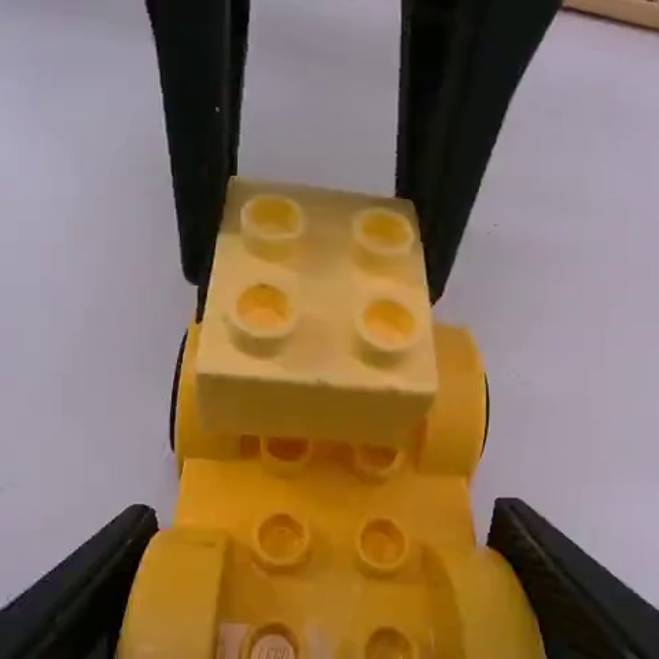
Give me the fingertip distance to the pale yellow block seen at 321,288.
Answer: 4.5 cm
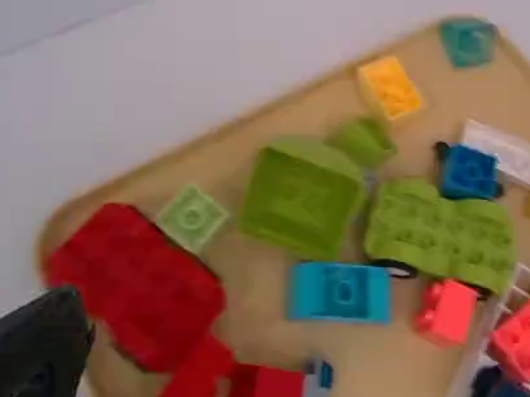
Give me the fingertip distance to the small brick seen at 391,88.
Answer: 28.4 cm
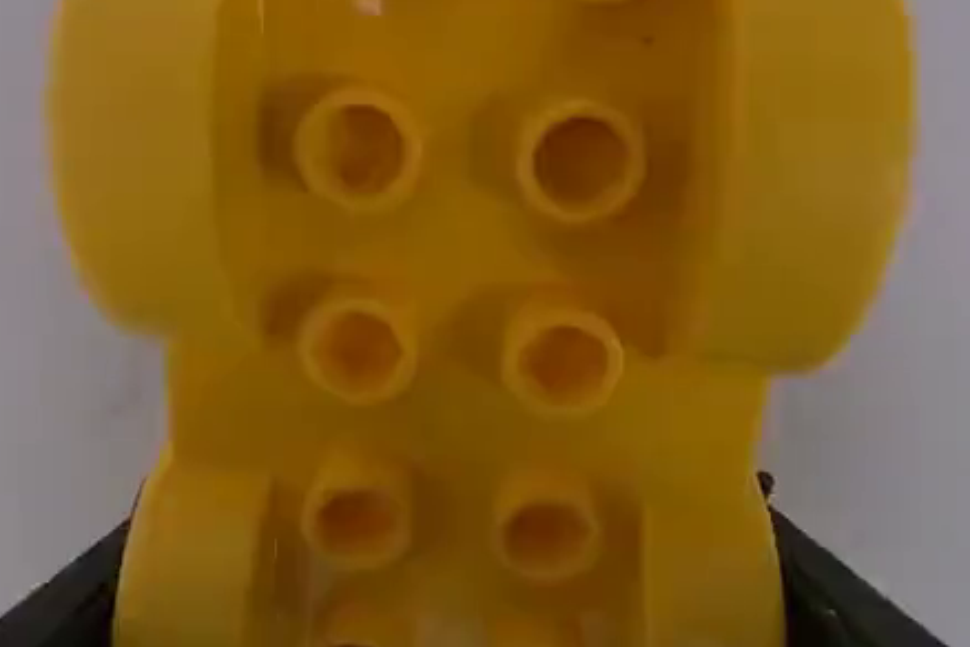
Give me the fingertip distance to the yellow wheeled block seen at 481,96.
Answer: 5.4 cm
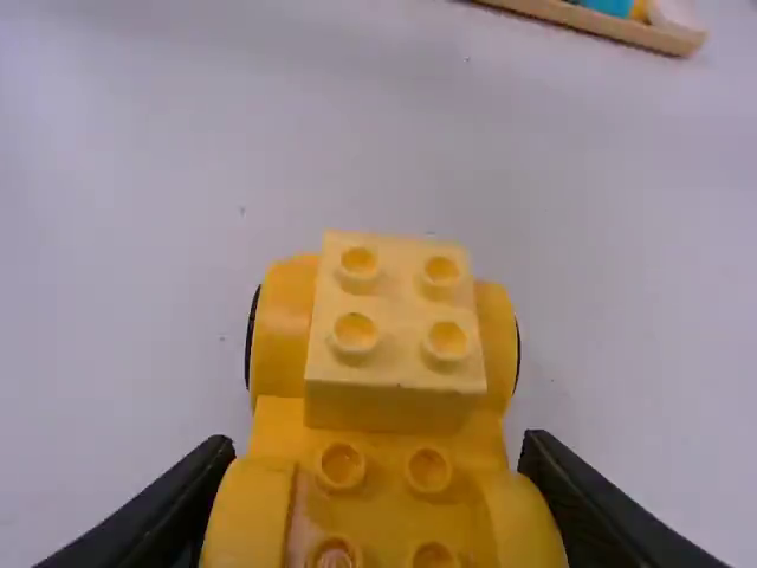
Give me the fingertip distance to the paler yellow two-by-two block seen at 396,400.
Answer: 1.8 cm
